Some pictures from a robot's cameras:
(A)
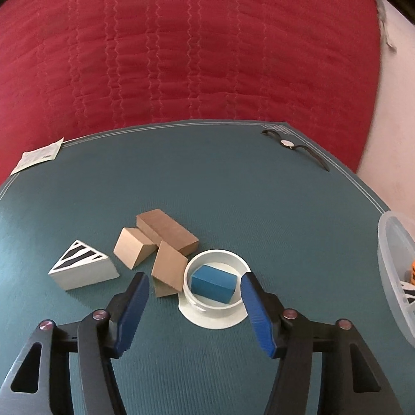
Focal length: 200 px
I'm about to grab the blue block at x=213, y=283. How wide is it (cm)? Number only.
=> 3.2
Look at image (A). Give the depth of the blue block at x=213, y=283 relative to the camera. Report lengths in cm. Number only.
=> 13.0
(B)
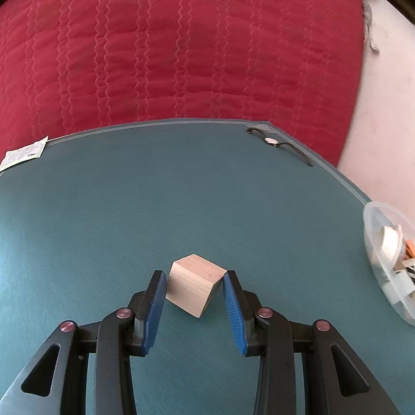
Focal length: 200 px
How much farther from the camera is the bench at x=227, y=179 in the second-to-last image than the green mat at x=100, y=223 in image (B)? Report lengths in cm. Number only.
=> 7.6
